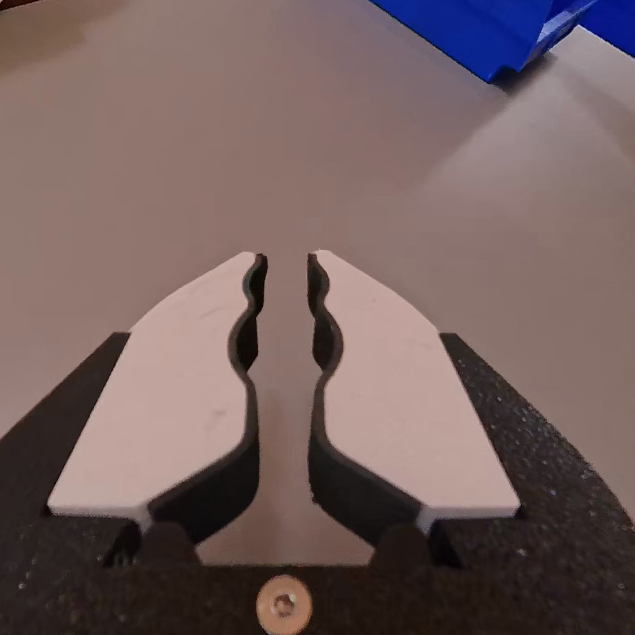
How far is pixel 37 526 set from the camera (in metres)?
0.059

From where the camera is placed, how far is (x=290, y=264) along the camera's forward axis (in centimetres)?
28.1

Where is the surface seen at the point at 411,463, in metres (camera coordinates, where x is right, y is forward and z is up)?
(0.014, 0.070, -0.021)

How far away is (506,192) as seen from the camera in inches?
14.90

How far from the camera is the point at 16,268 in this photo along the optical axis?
0.228m

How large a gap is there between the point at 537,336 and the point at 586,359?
1.40 inches

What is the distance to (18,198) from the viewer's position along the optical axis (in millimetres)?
247

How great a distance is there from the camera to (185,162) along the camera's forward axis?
29.5 cm

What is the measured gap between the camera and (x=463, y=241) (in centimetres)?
33.5

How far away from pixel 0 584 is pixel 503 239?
1.172ft

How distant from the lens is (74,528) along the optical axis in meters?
0.060

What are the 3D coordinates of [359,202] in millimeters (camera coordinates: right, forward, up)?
(29, 325, 85)

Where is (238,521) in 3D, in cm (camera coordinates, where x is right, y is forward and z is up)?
(-3.6, 20.7, -9.0)

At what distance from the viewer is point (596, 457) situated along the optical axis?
0.281 metres

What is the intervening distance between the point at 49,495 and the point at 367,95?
402 millimetres
